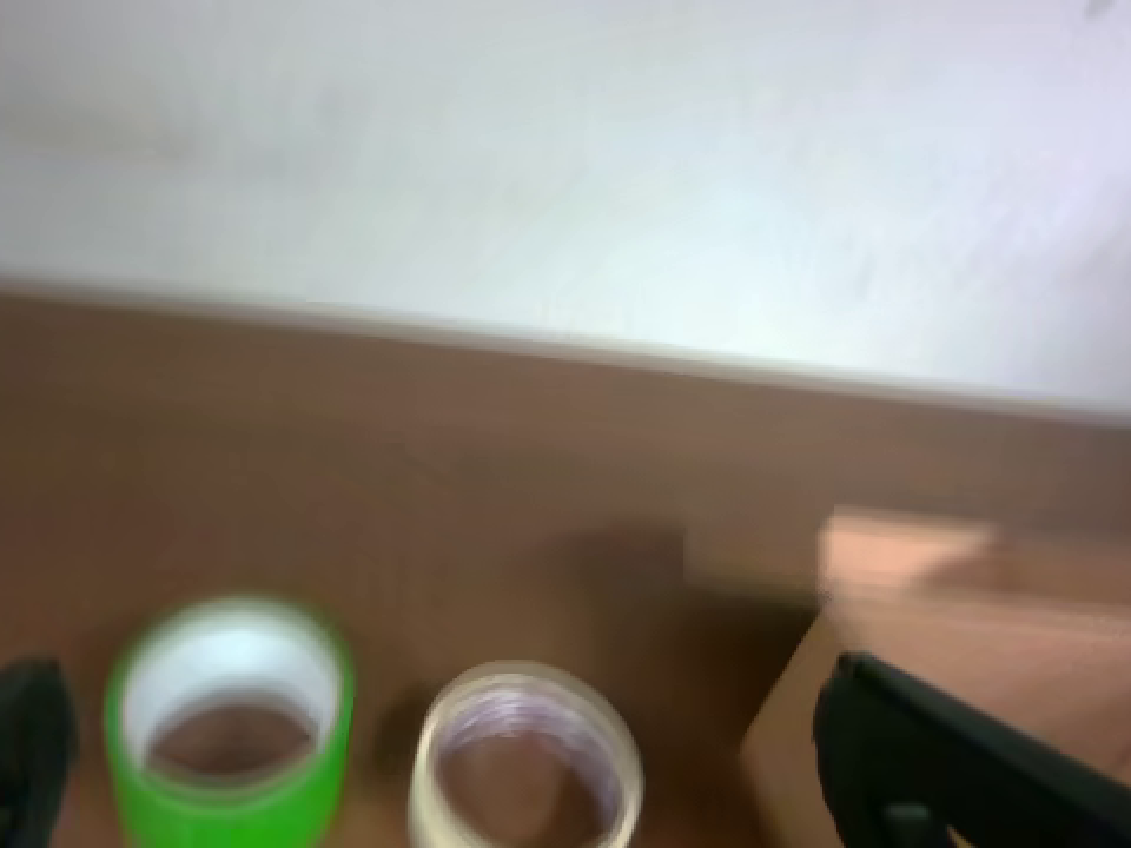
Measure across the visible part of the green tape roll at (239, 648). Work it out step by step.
Physical span ≈ 8.3 cm
Edge pixels: (104, 723), (349, 723)
Span in pixels = 349 − 104 = 245 px
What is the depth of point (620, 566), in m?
0.443
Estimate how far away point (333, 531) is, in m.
0.429
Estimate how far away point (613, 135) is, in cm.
57.9
